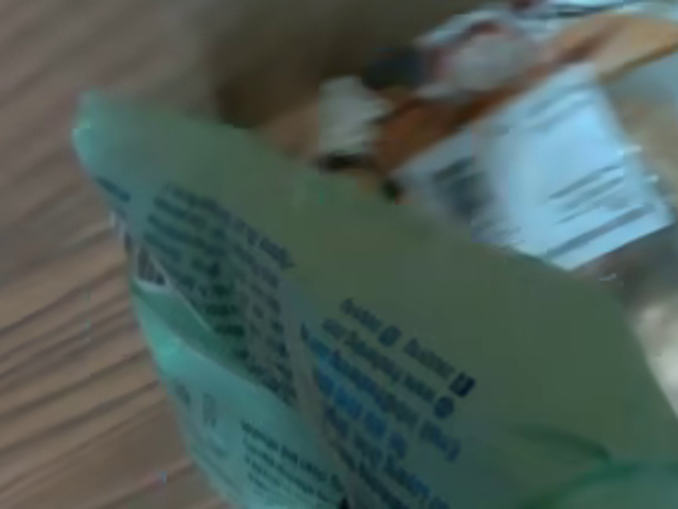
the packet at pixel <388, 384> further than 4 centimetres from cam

Yes

